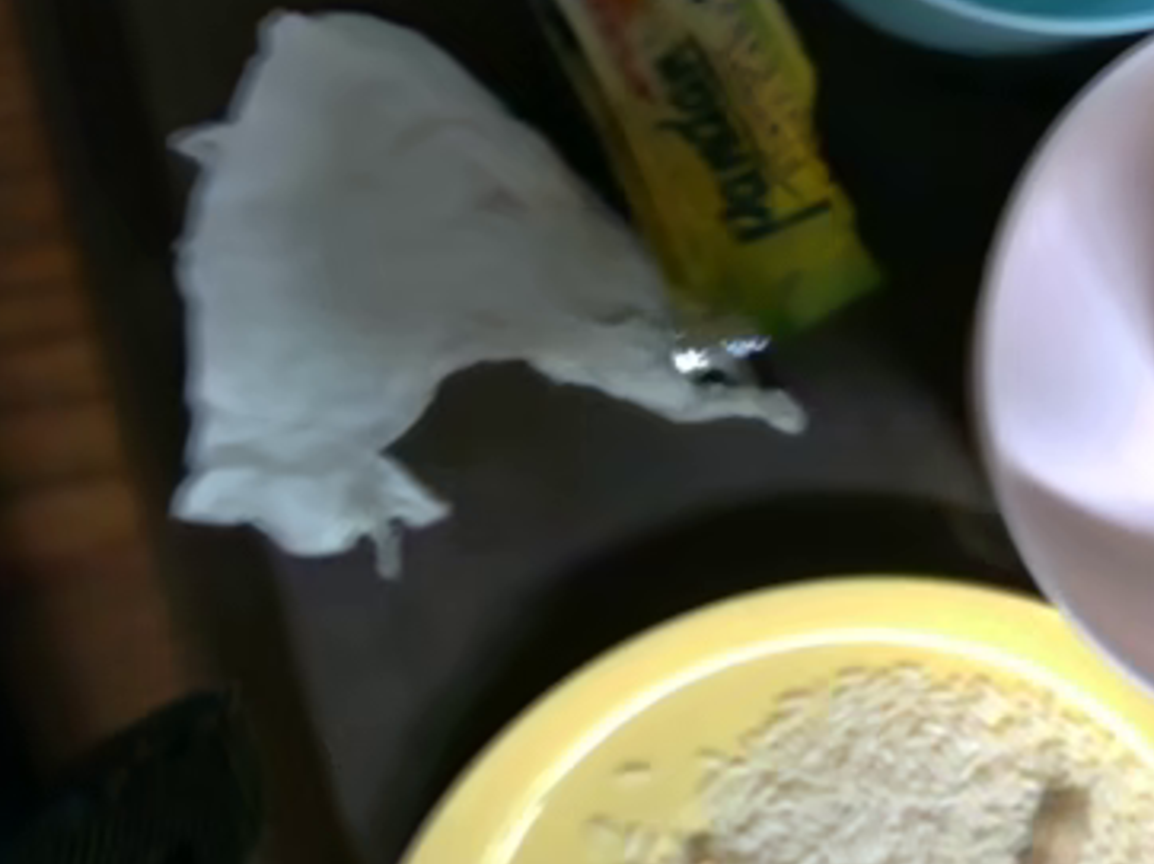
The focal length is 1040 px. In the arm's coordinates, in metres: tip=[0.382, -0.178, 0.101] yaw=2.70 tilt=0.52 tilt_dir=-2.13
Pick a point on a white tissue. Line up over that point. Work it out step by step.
White tissue: pixel (403, 250)
Going straight down, the gripper lands at: (692, 584)
Offset right in the image ≈ -0.050 m
Offset up in the image ≈ 0.059 m
Image right, in the arm's axes = (cos(yaw), sin(yaw)) = (cos(2.70), sin(2.70)) = (-0.904, 0.427)
Image up, in the arm's axes = (-sin(yaw), cos(yaw)) = (-0.427, -0.904)
Move = offset right × image right + offset up × image up = -0.050 × (-0.904, 0.427) + 0.059 × (-0.427, -0.904) = (0.020, -0.075) m
Goal = tip + move = (0.382, -0.178) + (0.020, -0.075) = (0.402, -0.253) m
Length of the move = √(0.020² + (-0.075)²) = 0.078 m
Lined up before moving (within 0.02 m)? 0.078 ≥ 0.02, so no
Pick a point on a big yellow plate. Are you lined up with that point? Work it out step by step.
Big yellow plate: pixel (667, 702)
Going straight down, the gripper lands at: (692, 584)
Offset right in the image ≈ -0.004 m
Offset up in the image ≈ -0.022 m
Image right, in the arm's axes = (cos(yaw), sin(yaw)) = (cos(2.70), sin(2.70)) = (-0.904, 0.427)
Image up, in the arm's axes = (-sin(yaw), cos(yaw)) = (-0.427, -0.904)
Move = offset right × image right + offset up × image up = -0.004 × (-0.904, 0.427) + (-0.022) × (-0.427, -0.904) = (0.013, 0.018) m
Goal = tip + move = (0.382, -0.178) + (0.013, 0.018) = (0.395, -0.160) m
Length of the move = √(0.013² + 0.018²) = 0.022 m
Lined up (within 0.02 m)? 0.022 ≥ 0.02, so no
